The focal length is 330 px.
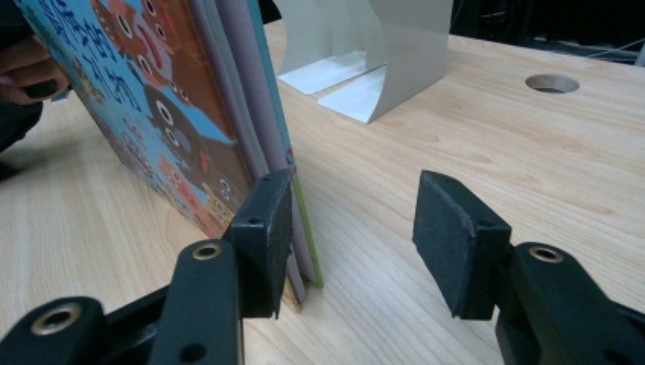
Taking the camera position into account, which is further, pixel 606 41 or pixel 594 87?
pixel 606 41

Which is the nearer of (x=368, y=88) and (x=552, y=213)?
(x=552, y=213)

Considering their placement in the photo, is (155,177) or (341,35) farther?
(341,35)

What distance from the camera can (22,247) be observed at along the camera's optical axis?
266mm

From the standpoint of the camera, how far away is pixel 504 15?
159.3 cm

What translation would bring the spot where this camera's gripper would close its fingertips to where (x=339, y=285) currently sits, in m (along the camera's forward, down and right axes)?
(0.091, 0.057, 0.002)

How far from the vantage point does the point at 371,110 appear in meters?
0.358

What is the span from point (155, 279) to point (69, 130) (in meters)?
0.327

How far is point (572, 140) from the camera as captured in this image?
27.6 centimetres

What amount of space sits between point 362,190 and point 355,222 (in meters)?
0.034

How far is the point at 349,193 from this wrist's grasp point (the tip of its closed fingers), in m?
0.152

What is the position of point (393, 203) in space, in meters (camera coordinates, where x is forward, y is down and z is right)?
(0.250, 0.016, 0.054)

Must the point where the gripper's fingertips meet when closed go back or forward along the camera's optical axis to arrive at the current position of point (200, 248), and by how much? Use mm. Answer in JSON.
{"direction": "back", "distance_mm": 43}

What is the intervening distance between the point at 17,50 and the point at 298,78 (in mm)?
284

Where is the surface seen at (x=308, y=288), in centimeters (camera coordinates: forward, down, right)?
(20.4, 6.6, -0.9)

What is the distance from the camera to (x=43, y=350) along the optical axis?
4.7cm

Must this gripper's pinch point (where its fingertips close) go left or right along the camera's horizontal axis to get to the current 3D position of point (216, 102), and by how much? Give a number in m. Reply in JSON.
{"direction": "left", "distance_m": 0.046}

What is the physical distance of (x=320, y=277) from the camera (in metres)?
0.200

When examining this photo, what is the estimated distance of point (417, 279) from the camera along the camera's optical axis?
19.9 cm

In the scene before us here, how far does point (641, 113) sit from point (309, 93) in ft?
1.064

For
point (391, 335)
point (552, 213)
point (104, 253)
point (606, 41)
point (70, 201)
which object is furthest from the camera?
point (606, 41)

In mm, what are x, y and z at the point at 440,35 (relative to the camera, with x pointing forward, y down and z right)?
(357, -159, 128)

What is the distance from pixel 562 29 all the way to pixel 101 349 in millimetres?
2276

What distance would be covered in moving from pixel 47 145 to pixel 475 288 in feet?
1.644

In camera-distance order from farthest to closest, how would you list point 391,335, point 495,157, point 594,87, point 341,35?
1. point 341,35
2. point 594,87
3. point 495,157
4. point 391,335

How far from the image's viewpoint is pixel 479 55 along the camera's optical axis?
1.428 ft

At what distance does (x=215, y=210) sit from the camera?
194 mm
